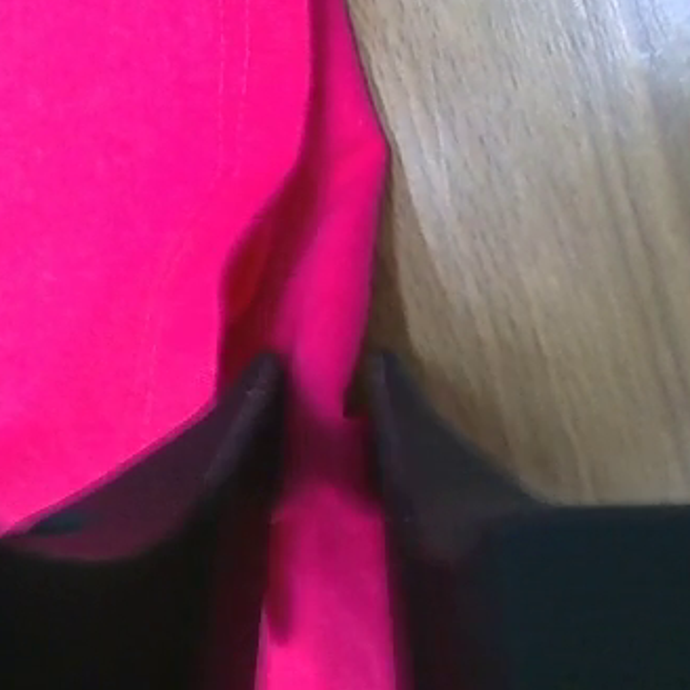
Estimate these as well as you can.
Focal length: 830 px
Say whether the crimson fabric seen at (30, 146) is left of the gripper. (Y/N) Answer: Y.
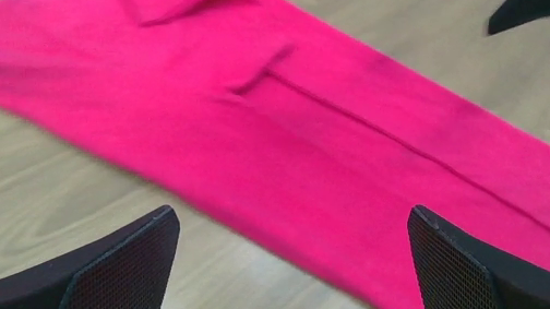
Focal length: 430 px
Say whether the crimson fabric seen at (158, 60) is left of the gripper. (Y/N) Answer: Y.
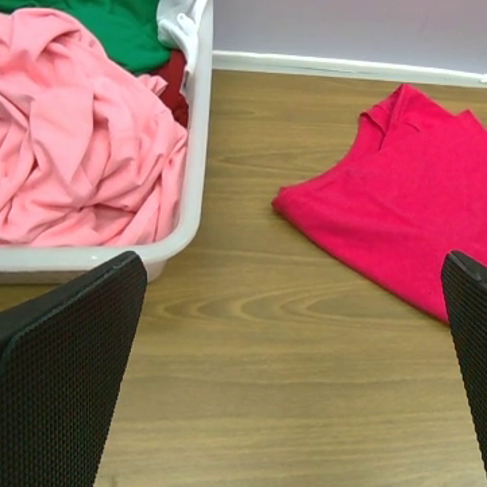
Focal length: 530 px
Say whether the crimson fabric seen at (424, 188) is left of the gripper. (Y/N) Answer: N.
